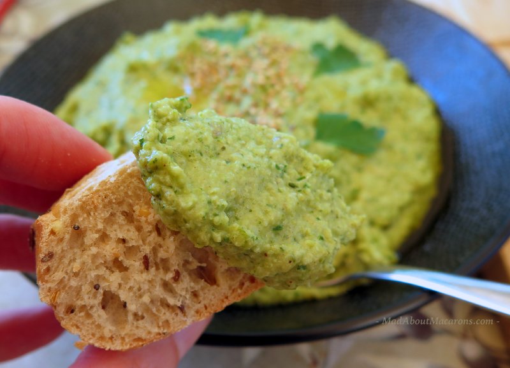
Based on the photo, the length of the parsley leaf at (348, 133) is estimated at 0.026 m.
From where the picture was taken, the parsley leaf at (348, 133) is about 0.238 m away.
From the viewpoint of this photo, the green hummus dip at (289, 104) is 0.245 m away.
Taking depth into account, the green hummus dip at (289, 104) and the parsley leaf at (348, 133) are 0.027 m apart.
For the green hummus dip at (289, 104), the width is 0.146 m.
